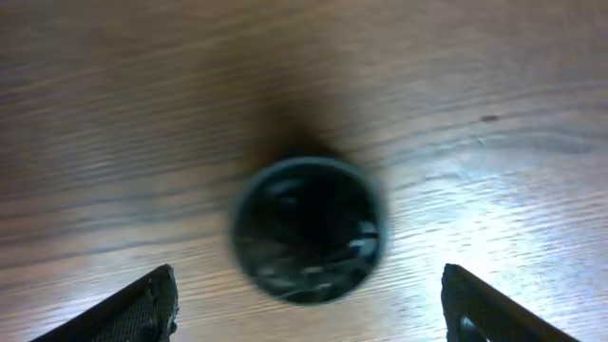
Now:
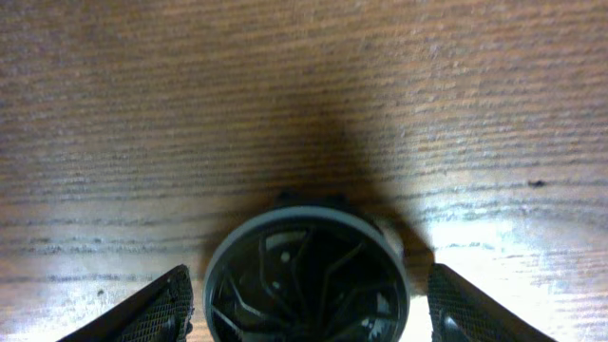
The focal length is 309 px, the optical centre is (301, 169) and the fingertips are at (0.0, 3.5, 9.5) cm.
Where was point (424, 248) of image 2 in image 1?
[402, 184]
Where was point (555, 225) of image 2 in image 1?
[507, 151]
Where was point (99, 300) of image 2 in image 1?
[137, 264]
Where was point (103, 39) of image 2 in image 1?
[108, 39]
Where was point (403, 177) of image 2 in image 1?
[378, 126]
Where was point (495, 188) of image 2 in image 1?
[455, 127]
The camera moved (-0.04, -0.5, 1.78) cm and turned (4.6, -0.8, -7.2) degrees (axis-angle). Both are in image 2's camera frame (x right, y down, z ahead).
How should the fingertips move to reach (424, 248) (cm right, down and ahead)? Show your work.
Match in image 1: (402, 184)
Lens distortion: small
Corrected for the turn = (402, 184) rotated by (-4.6, 0.8, 7.2) degrees = (403, 222)
Parallax in y = 222 − 248 = -26 px
Pixels from centre = 222 − 169 = 53 px
Depth = (focal length × move down − pixels from centre × move ahead) ÷ parallax = (309 × (-0.5) − 53 × 1.78) ÷ (-26) = (-154.5 − 94.34) ÷ (-26) = -248.84 ÷ (-26) = 9.6 cm
Right of the camera = (x − centre x) × depth ÷ focal length = (424 − 301) × 9.6 ÷ 309 = 3.8 cm
Down from the camera = (y − centre y) × depth ÷ focal length = (248 − 169) × 9.6 ÷ 309 = 2.5 cm
Offset = (right, down, depth) − fingertips = (3.8, 2.5, 9.6) − (0.0, 3.5, 9.5) = (3.8, -1.0, 0.1) cm
Is that point where the fingertips would close? maybe
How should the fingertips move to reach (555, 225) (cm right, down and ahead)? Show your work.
Match in image 1: (507, 151)
Lens distortion: small
Corrected for the turn = (507, 151) rotated by (-4.6, 0.8, 7.2) degrees = (513, 202)
Parallax in x = 513 − 555 = -42 px
Pixels from centre = 513 − 301 = 212 px
Depth = (focal length × move right − pixels from centre × move ahead) ÷ parallax = (309 × (-0.04) − 212 × 1.78) ÷ (-42) = (-12.36 − 377.36) ÷ (-42) = -389.72 ÷ (-42) = 9.3 cm
Right of the camera = (x − centre x) × depth ÷ focal length = (555 − 301) × 9.3 ÷ 309 = 7.6 cm
Down from the camera = (y − centre y) × depth ÷ focal length = (225 − 169) × 9.3 ÷ 309 = 1.7 cm
Offset = (right, down, depth) − fingertips = (7.6, 1.7, 9.3) − (0.0, 3.5, 9.5) = (7.6, -1.8, -0.2) cm
Is that point where the fingertips would close? no
